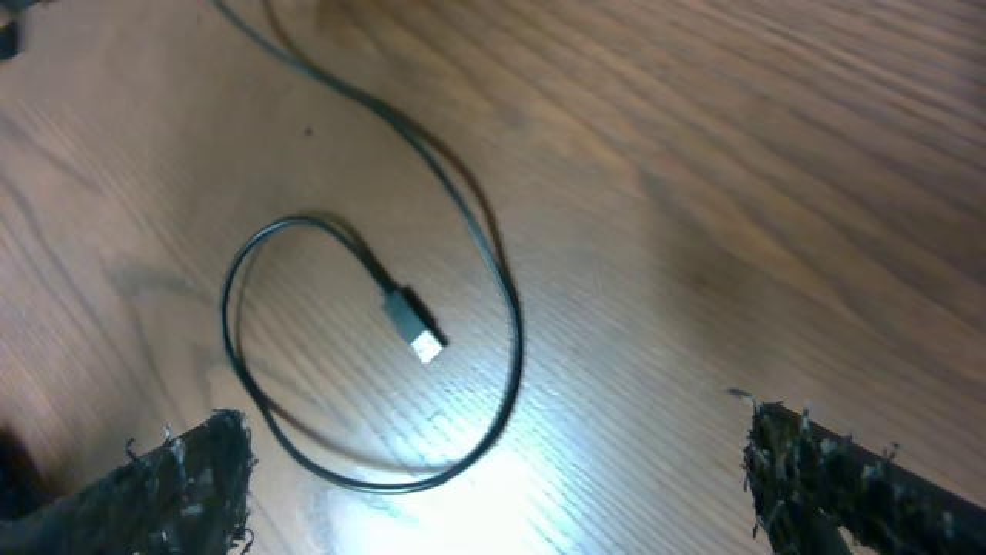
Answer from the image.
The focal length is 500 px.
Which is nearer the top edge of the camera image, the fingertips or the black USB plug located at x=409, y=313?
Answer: the black USB plug located at x=409, y=313
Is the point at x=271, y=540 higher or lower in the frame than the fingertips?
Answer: lower
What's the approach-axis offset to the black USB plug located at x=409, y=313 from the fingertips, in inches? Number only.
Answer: 6.0
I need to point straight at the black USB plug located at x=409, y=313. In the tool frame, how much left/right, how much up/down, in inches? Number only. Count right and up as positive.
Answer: -1.6, -2.1
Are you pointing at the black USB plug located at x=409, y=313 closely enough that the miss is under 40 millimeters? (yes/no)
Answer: no
